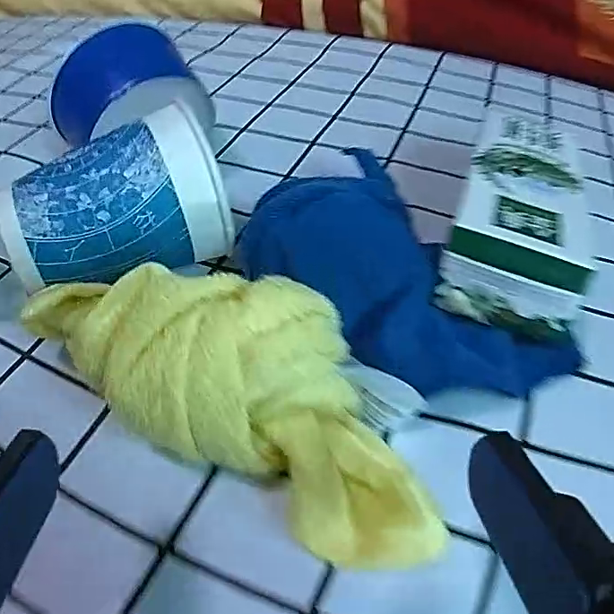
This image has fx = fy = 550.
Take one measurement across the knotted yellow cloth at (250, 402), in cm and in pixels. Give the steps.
Real size ≈ 5.6 cm
Edge pixels: (210, 461), (323, 297)
Size in pixels = √((323 − 210)² + (461 − 297)²) = 199 px
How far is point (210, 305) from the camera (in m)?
0.144
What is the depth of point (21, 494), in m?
0.091
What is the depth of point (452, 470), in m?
0.159
